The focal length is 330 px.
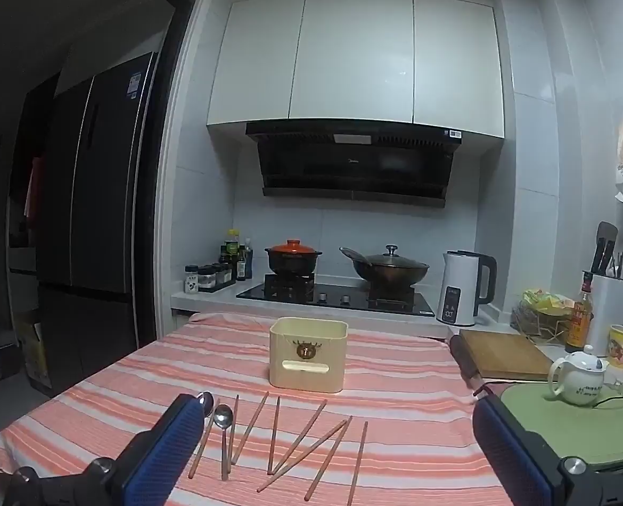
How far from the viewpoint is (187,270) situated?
125.3 cm

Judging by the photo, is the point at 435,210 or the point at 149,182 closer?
the point at 149,182

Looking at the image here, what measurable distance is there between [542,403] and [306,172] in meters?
1.33

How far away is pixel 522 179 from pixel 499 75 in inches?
20.09

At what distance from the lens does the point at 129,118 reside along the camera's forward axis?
115.5 centimetres

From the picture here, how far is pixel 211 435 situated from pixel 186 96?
1.22m

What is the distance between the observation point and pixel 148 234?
113.0 cm

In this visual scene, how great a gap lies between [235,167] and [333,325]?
48.75 inches

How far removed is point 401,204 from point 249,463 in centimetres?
141.5

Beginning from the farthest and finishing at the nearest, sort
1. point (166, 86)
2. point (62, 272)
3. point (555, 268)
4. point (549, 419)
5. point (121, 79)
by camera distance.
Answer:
1. point (62, 272)
2. point (121, 79)
3. point (166, 86)
4. point (555, 268)
5. point (549, 419)

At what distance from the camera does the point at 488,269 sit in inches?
38.66

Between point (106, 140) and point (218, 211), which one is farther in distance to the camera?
point (218, 211)

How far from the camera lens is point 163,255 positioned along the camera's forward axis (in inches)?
45.44

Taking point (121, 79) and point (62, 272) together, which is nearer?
point (121, 79)

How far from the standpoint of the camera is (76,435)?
1.257 ft

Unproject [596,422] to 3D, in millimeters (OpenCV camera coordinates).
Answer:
(488, 271, 341)

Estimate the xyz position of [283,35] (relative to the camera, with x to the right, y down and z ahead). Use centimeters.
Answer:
(-14.6, -101.1, 126.7)

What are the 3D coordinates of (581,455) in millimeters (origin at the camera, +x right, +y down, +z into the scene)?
(382, 271, 273)

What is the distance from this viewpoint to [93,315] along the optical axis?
124.0 centimetres

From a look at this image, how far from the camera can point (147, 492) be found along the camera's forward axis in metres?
0.06

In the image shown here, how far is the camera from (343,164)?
4.801 feet

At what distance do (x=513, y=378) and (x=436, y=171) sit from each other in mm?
1045

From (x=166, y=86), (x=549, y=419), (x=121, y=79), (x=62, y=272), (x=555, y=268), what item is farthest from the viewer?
(x=62, y=272)
